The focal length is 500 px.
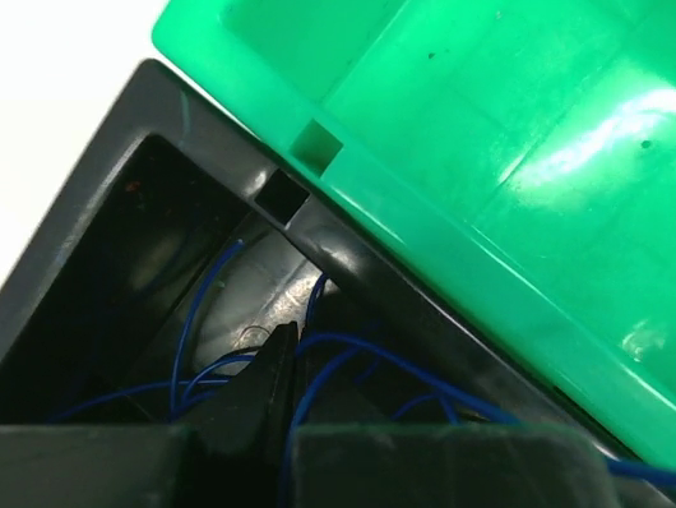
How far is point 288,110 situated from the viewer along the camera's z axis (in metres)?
0.082

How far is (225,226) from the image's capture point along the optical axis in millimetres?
153

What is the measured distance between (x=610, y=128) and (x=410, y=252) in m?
0.096

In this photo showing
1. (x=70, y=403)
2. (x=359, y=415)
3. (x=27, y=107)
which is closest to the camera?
(x=359, y=415)

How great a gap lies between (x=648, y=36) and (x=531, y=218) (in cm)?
5.6

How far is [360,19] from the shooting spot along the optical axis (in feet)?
0.429

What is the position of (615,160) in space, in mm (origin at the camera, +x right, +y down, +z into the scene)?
(78, -26, 144)

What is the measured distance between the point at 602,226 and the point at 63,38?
185 millimetres

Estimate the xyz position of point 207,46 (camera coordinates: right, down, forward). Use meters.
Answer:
(-0.022, -0.034, 0.083)

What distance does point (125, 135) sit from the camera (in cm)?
8.8

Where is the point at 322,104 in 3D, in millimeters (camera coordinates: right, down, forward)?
(-5, -45, 153)

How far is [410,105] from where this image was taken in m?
0.151

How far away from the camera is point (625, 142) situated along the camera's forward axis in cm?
14.3

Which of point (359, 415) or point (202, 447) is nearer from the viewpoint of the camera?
point (202, 447)

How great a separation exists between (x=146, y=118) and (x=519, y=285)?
0.069 metres

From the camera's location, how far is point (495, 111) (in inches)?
5.81

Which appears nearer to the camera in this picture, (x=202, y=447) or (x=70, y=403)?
(x=202, y=447)

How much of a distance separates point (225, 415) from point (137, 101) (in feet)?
0.184

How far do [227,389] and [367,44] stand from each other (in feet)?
0.349

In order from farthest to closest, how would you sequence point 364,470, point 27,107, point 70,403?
1. point 27,107
2. point 70,403
3. point 364,470

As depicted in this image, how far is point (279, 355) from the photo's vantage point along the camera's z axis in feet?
0.365

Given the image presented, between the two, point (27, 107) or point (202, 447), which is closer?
point (202, 447)

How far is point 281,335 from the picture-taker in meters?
0.129
